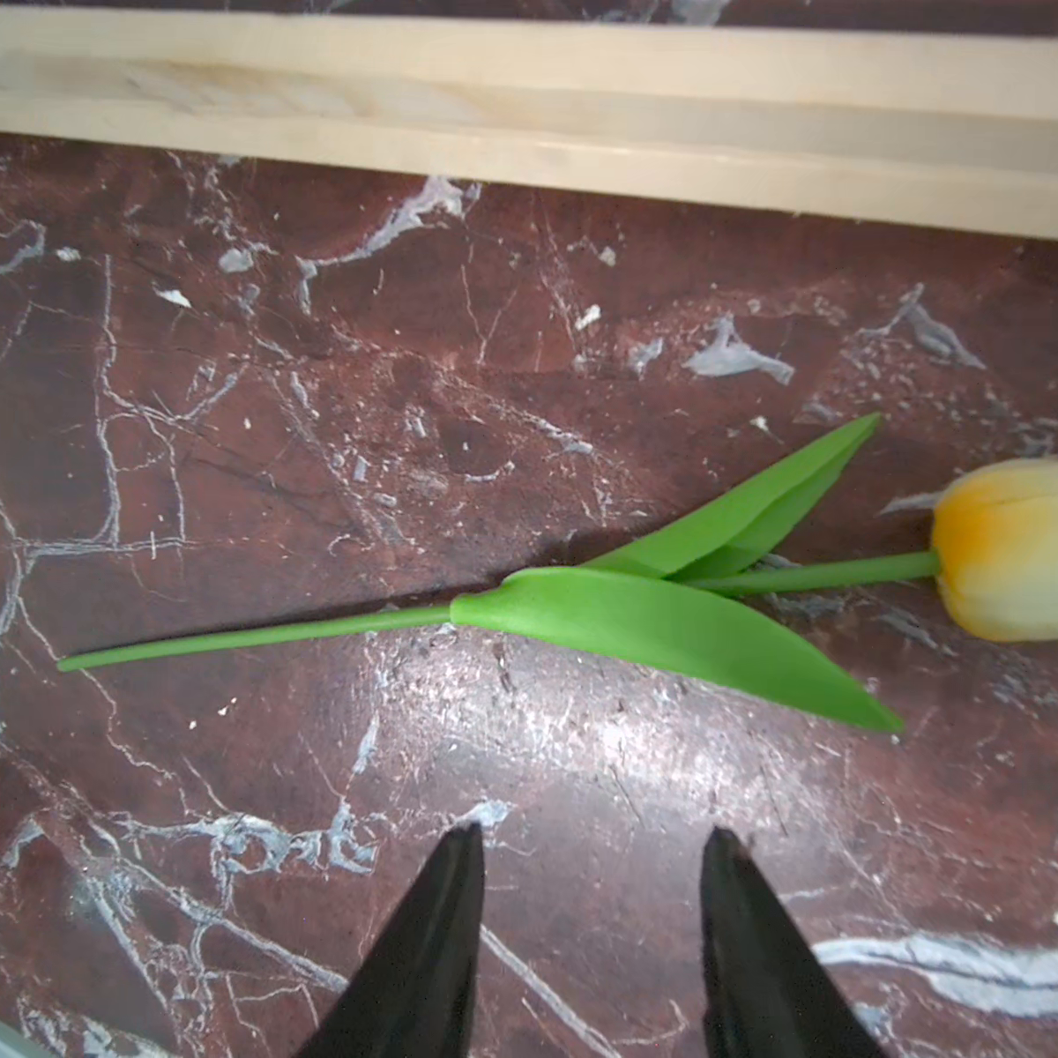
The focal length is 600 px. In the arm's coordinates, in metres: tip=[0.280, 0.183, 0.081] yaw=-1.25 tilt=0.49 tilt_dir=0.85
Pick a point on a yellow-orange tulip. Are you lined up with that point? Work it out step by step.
Yellow-orange tulip: pixel (622, 614)
Where the gripper would land: (654, 706)
Error right in the picture ~ -0.006 m
Error up in the picture ~ 0.027 m
Picture right, in the arm's axes = (cos(yaw), sin(yaw)) = (cos(-1.25), sin(-1.25)) = (0.315, -0.949)
Picture up, in the arm's axes = (-sin(yaw), cos(yaw)) = (0.949, 0.315)
Move = error right * picture right + error up * picture up = -0.006 * (0.315, -0.949) + 0.027 * (0.949, 0.315) = (0.024, 0.014) m
Goal = tip + move = (0.280, 0.183) + (0.024, 0.014) = (0.304, 0.197) m
Distance to move = sqrt(0.024**2 + 0.014**2) = 0.028 m
Lined up (within 0.02 m)? 0.028 >= 0.02, so no
